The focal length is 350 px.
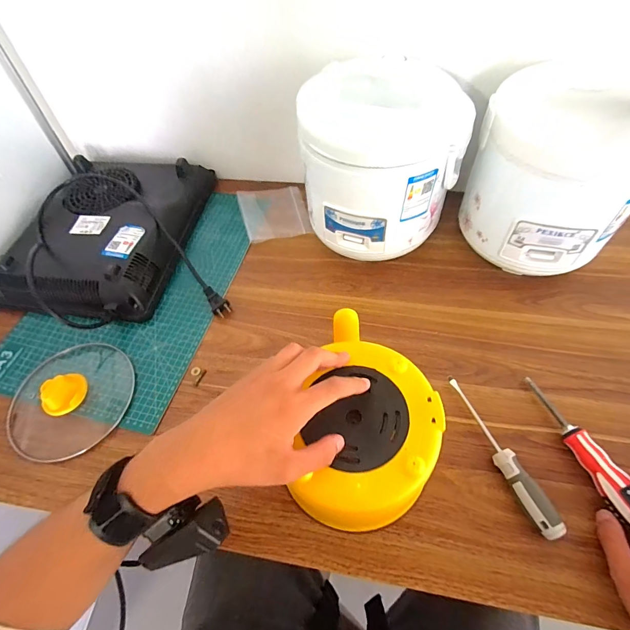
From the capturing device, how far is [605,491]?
336mm

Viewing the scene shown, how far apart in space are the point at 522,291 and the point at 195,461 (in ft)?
1.59

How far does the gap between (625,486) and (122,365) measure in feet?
1.98

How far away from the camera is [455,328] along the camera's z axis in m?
0.48

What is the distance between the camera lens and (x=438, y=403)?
0.30m

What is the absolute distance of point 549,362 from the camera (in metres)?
0.44

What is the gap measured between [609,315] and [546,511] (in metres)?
0.30

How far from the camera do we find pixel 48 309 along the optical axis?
458 millimetres

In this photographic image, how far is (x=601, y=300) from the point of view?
494 millimetres

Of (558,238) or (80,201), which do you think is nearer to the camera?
(558,238)

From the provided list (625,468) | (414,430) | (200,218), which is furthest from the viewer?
(200,218)

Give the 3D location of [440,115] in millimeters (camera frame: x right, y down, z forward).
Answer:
(147, -231, 417)

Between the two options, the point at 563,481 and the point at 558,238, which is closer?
the point at 563,481

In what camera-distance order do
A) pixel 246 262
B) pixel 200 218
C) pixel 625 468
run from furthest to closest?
1. pixel 200 218
2. pixel 246 262
3. pixel 625 468

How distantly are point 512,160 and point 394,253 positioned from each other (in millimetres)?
180

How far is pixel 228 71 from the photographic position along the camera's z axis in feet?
2.02

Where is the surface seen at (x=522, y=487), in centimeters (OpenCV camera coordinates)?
(21.1, 17.5, 34.1)

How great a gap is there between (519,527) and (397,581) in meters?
0.14

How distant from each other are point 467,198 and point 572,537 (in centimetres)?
43.5

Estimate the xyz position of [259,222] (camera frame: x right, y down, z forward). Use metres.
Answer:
(-0.097, -0.159, 0.629)

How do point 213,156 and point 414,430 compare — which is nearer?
point 414,430

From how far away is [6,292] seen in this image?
0.56m

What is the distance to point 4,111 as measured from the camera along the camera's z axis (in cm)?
57.9
